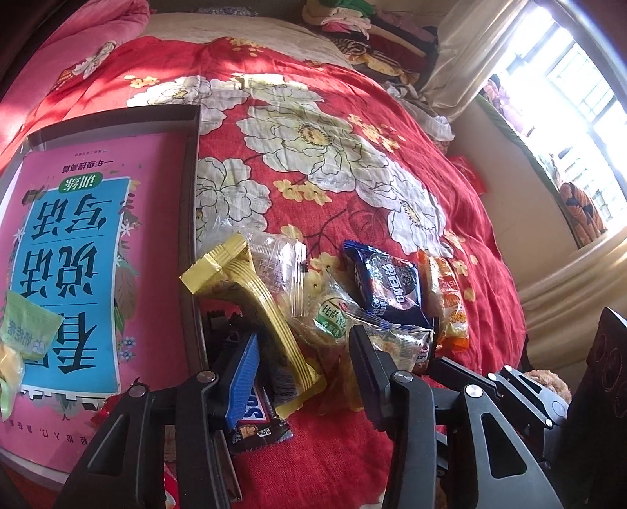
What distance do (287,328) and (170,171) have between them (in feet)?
0.529

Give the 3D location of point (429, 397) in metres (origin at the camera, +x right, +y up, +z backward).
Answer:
(0.039, -0.041, -0.062)

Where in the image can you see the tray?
[189, 219]

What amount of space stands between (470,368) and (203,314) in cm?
24.2

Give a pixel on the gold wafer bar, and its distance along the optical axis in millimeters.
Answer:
(259, 309), 113 millimeters

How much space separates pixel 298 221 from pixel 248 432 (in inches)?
6.02

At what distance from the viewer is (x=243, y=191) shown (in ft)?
0.613

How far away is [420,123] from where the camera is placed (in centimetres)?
103.2

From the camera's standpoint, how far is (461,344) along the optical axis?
0.185m

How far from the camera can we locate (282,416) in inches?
5.06

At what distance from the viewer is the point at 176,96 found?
0.215 metres

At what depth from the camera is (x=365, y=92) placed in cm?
43.9

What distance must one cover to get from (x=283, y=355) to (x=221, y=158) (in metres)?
0.180

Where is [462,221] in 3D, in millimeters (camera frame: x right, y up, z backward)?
(241, 75, -320)

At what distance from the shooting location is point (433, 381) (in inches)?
6.73

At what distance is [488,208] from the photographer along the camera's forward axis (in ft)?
4.017

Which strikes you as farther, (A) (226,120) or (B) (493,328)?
(B) (493,328)

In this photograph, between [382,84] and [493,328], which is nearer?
[493,328]

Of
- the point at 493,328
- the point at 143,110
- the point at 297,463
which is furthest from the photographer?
the point at 493,328
